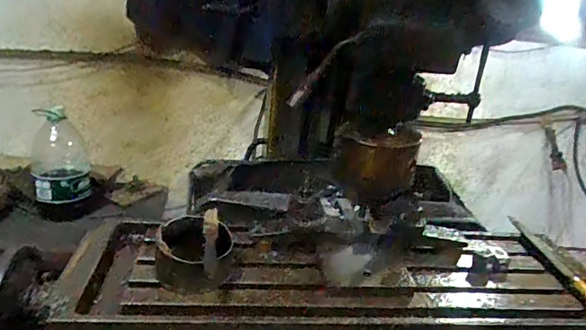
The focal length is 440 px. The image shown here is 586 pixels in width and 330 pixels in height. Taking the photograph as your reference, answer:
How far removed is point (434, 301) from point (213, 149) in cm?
133.6

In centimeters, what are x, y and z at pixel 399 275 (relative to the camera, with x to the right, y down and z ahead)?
(15.3, 15.9, 63.8)

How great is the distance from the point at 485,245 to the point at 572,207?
167.9 cm

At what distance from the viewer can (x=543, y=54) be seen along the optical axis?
5.713ft

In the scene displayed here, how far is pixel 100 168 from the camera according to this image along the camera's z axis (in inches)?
63.50

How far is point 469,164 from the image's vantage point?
195.9cm

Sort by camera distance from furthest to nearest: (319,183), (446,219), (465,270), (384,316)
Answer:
(319,183) > (446,219) > (465,270) > (384,316)

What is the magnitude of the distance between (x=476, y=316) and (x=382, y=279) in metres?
0.135

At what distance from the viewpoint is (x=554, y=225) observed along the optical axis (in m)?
2.145

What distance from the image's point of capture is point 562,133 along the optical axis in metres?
1.941

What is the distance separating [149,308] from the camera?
1.857 feet

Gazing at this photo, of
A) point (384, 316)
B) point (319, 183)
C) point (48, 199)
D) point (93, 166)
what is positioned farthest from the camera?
point (93, 166)

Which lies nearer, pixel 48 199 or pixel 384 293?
pixel 384 293

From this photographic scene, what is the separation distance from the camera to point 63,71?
5.747 feet

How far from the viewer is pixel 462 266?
741 mm

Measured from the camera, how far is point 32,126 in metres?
1.901

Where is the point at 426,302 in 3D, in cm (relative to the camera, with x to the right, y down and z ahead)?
(18.7, 19.2, 61.9)

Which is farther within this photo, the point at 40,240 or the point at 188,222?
the point at 40,240

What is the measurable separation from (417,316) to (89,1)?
1.572m

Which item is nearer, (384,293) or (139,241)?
(384,293)

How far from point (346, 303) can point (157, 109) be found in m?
1.352

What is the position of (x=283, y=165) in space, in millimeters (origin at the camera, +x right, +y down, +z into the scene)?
(-22, 1, 982)

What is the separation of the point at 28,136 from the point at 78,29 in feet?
1.847
